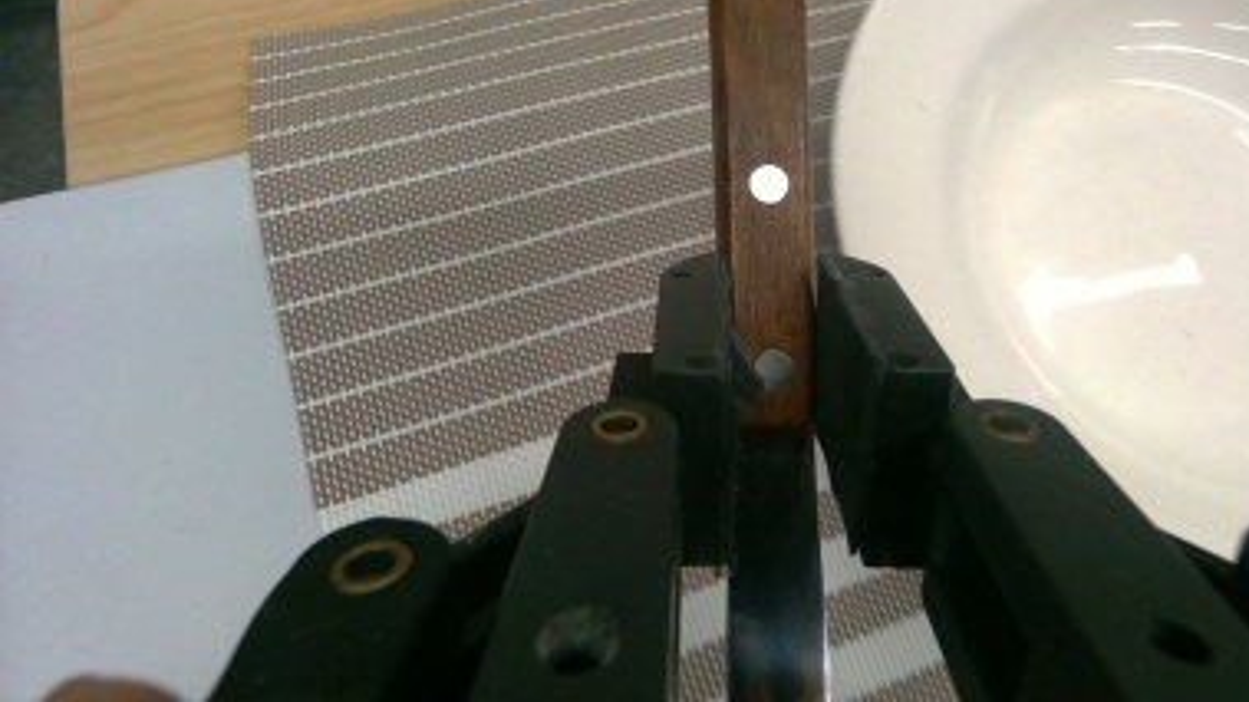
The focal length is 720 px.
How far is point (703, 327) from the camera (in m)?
0.082
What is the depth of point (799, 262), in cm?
9.4
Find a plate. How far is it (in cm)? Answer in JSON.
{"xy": [1118, 136], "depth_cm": 21.0}
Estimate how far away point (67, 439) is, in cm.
16.7
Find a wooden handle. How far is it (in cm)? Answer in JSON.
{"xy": [769, 245], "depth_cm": 9.3}
